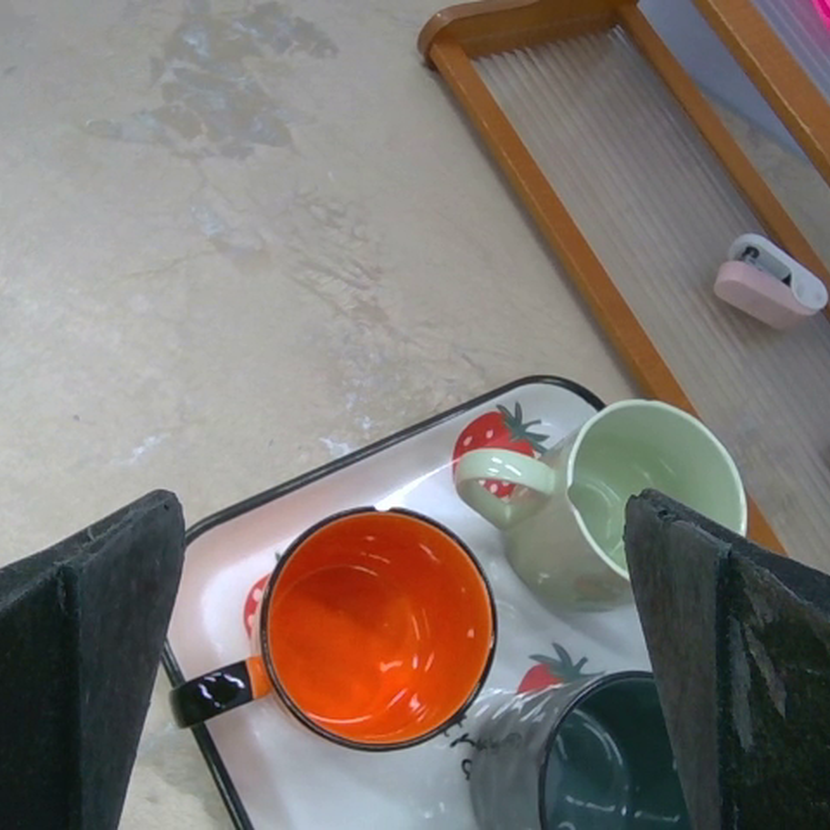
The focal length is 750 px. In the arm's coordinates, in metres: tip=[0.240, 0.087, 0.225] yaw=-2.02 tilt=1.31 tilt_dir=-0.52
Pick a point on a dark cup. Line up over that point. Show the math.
Dark cup: at (573, 770)
Spot straight below the gripper: (290, 640)
Offset right in the image ≈ 0.137 m
Offset up in the image ≈ -0.056 m
Image right, in the arm's axes = (cos(yaw), sin(yaw)) = (cos(-2.02), sin(-2.02)) = (-0.434, -0.901)
Image up, in the arm's axes = (-sin(yaw), cos(yaw)) = (0.901, -0.434)
Move = offset right · image right + offset up · image up = 0.137 · (-0.434, -0.901) + (-0.056) · (0.901, -0.434) = (-0.110, -0.099) m
Goal = tip + move = (0.240, 0.087) + (-0.110, -0.099) = (0.130, -0.012) m
Length of the move = √((-0.110)² + (-0.099)²) = 0.148 m
Lined up to begin with (within 0.02 m)? 0.148 ≥ 0.02, so no
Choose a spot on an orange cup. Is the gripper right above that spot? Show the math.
Orange cup: at (374, 618)
Spot straight below the gripper: (290, 640)
Offset right in the image ≈ 0.038 m
Offset up in the image ≈ 0.011 m
Image right, in the arm's axes = (cos(yaw), sin(yaw)) = (cos(-2.02), sin(-2.02)) = (-0.434, -0.901)
Image up, in the arm's axes = (-sin(yaw), cos(yaw)) = (0.901, -0.434)
Move = offset right · image right + offset up · image up = 0.038 · (-0.434, -0.901) + 0.011 · (0.901, -0.434) = (-0.007, -0.039) m
Goal = tip + move = (0.240, 0.087) + (-0.007, -0.039) = (0.233, 0.048) m
Length of the move = √((-0.007)² + (-0.039)²) = 0.040 m
Lined up (within 0.02 m)? 0.040 ≥ 0.02, so no
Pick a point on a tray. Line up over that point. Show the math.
Tray: at (298, 782)
Spot straight below the gripper: (290, 640)
Offset right in the image ≈ 0.008 m
Offset up in the image ≈ -0.060 m
Image right, in the arm's axes = (cos(yaw), sin(yaw)) = (cos(-2.02), sin(-2.02)) = (-0.434, -0.901)
Image up, in the arm's axes = (-sin(yaw), cos(yaw)) = (0.901, -0.434)
Move = offset right · image right + offset up · image up = 0.008 · (-0.434, -0.901) + (-0.060) · (0.901, -0.434) = (-0.058, 0.019) m
Goal = tip + move = (0.240, 0.087) + (-0.058, 0.019) = (0.182, 0.106) m
Length of the move = √((-0.058)² + 0.019²) = 0.061 m
Lined up to begin with (within 0.02 m)? 0.061 ≥ 0.02, so no
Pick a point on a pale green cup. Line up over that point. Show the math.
Pale green cup: at (644, 448)
Spot straight below the gripper: (290, 640)
Offset right in the image ≈ 0.159 m
Offset up in the image ≈ 0.088 m
Image right, in the arm's axes = (cos(yaw), sin(yaw)) = (cos(-2.02), sin(-2.02)) = (-0.434, -0.901)
Image up, in the arm's axes = (-sin(yaw), cos(yaw)) = (0.901, -0.434)
Move = offset right · image right + offset up · image up = 0.159 · (-0.434, -0.901) + 0.088 · (0.901, -0.434) = (0.010, -0.181) m
Goal = tip + move = (0.240, 0.087) + (0.010, -0.181) = (0.250, -0.094) m
Length of the move = √(0.010² + (-0.181)²) = 0.181 m
Lined up to begin with (within 0.02 m)? 0.181 ≥ 0.02, so no
